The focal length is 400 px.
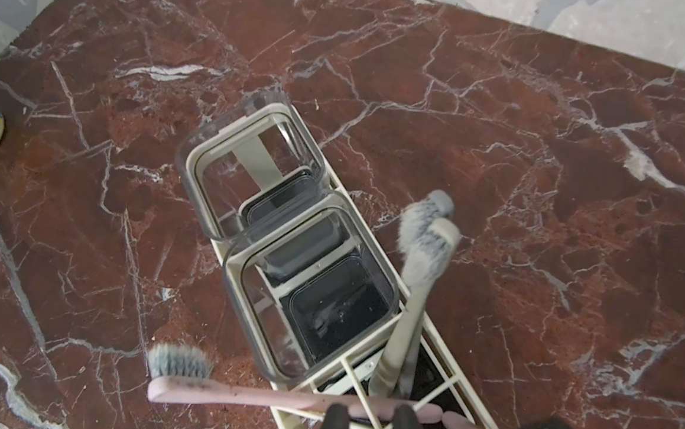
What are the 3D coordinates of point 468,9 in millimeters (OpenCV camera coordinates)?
(131, -196, 393)

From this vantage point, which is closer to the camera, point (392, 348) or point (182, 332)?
point (392, 348)

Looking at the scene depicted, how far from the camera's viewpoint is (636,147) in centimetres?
31.1

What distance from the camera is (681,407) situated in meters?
0.247

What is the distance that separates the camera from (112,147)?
0.407 m

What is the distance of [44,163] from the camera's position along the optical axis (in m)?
0.414

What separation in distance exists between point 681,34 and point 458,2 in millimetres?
202

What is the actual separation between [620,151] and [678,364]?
15.1 centimetres

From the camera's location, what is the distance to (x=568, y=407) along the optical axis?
0.259 m

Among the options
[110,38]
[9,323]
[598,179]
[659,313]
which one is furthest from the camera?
[110,38]

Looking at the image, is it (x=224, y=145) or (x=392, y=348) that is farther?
(x=224, y=145)

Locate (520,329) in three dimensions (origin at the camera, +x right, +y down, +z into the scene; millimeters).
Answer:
(127, 75, 280)

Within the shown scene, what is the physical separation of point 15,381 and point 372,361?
1.011 ft

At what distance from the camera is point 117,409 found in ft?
1.029

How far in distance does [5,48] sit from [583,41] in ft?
2.121

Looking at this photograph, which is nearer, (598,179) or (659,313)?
(659,313)

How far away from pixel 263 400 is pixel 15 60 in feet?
1.717

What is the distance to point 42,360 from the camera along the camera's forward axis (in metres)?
0.339

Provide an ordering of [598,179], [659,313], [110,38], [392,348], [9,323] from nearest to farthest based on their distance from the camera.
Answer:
[392,348] < [659,313] < [598,179] < [9,323] < [110,38]

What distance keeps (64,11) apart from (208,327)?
0.429 metres

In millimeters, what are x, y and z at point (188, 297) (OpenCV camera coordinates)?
(-123, 62, 335)

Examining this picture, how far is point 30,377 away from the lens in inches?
13.21

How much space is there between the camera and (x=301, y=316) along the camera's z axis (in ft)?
0.973
